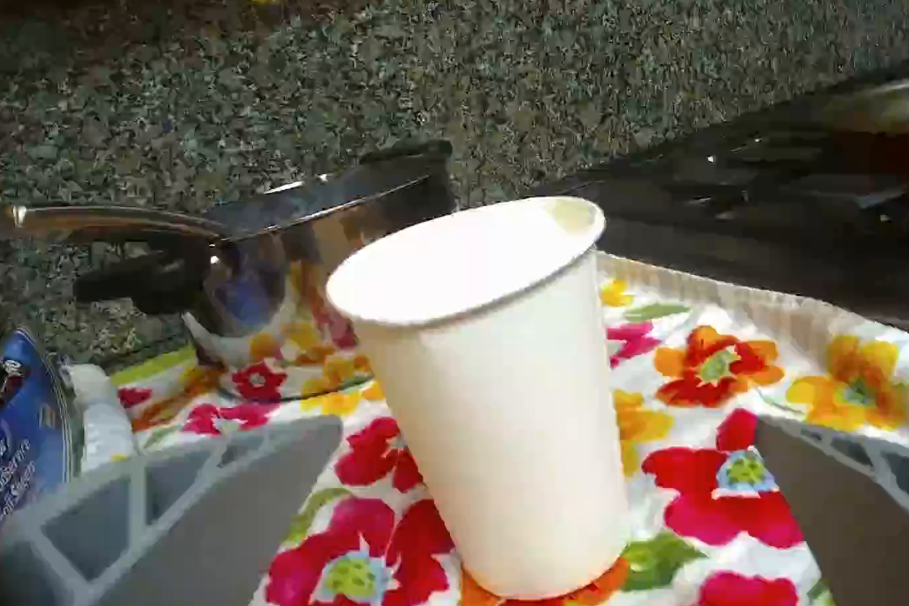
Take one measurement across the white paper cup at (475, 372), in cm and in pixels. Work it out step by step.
True size ~ 12.2 cm
Endpoints: (462, 211), (493, 592)
Size in pixels = sqrt((493 - 462)**2 + (592 - 211)**2) = 382 px
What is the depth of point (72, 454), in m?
0.30
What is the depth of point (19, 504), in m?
0.23
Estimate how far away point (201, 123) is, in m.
0.55
